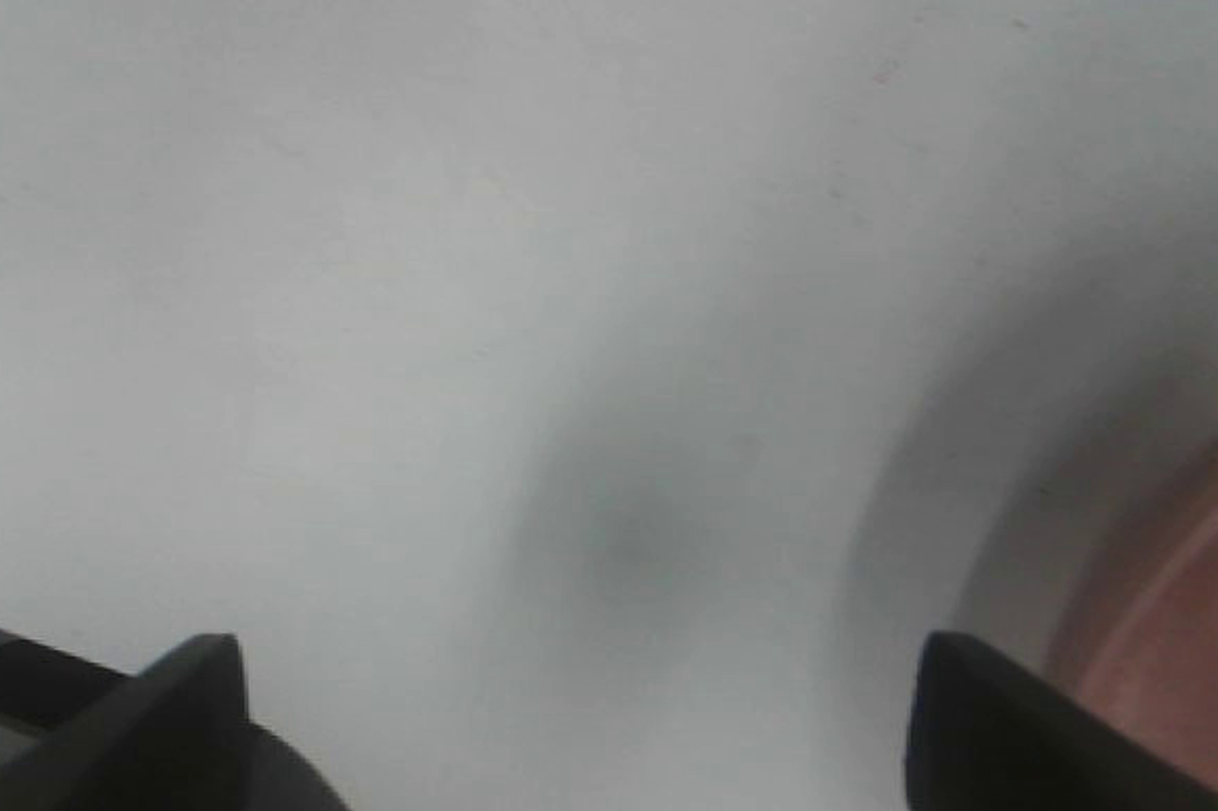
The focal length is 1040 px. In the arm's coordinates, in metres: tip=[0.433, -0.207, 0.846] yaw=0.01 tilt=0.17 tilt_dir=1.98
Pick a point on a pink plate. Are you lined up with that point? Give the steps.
Pink plate: at (1168, 607)
Spot straight below the gripper: (592, 501)
Gap right in the image ≈ 0.111 m
Gap up in the image ≈ -0.017 m
Image right, in the arm's axes = (cos(yaw), sin(yaw)) = (cos(0.01), sin(0.01)) = (1.000, 0.010)
Image up, in the arm's axes = (-sin(yaw), cos(yaw)) = (-0.010, 1.000)
Move = gap right * image right + gap up * image up = 0.111 * (1.000, 0.010) + (-0.017) * (-0.010, 1.000) = (0.111, -0.016) m
New position = tip + move = (0.433, -0.207) + (0.111, -0.016) = (0.544, -0.223) m
Length of the move = sqrt(0.111^2 + (-0.016)^2) = 0.112 m
Lined up (within 0.02 m)? 0.112 >= 0.02, so no
